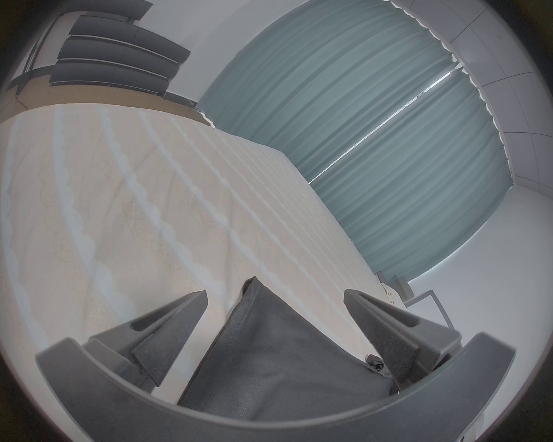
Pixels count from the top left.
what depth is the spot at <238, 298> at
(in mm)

Somewhere near 153 millimeters.

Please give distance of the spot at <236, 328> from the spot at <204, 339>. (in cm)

I'd say 3.2 centimeters.

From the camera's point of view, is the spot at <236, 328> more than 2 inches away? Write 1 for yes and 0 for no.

1

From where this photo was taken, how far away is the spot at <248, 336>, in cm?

Around 12.5 centimeters.

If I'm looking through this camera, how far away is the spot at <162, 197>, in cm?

Somewhere near 15.1 centimeters.

